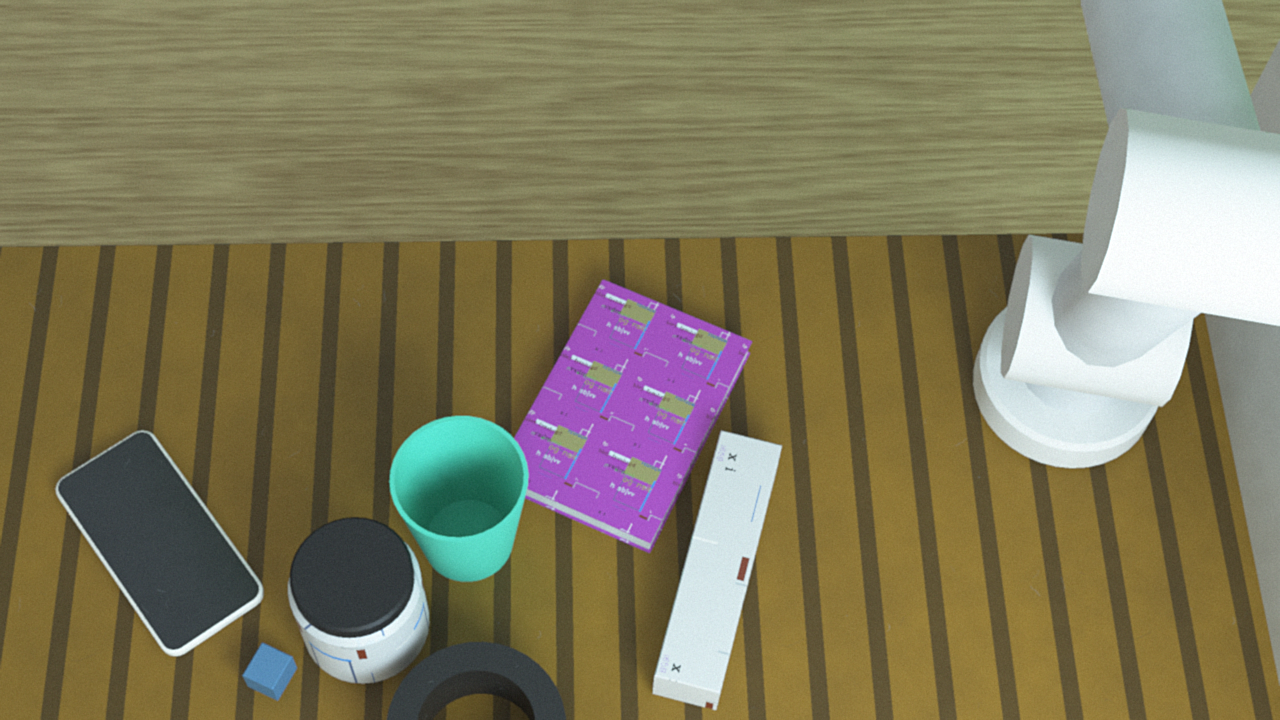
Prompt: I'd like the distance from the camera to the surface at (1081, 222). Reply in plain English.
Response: About 2.28 m.

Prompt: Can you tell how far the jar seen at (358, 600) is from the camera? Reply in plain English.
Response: It's roughly 1.17 m from the lens.

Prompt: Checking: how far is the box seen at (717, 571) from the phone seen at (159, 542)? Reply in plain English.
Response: I'd say 0.38 m.

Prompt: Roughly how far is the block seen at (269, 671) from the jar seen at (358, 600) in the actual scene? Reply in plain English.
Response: Roughly 0.10 m in a straight line.

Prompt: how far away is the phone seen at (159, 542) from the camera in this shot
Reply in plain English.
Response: I'd estimate 1.28 m.

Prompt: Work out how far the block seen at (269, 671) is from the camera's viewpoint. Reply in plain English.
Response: Around 1.22 m.

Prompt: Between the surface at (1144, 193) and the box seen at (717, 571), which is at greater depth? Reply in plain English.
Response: The box seen at (717, 571) is the farther one.

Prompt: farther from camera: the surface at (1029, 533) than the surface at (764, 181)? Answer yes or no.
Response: no

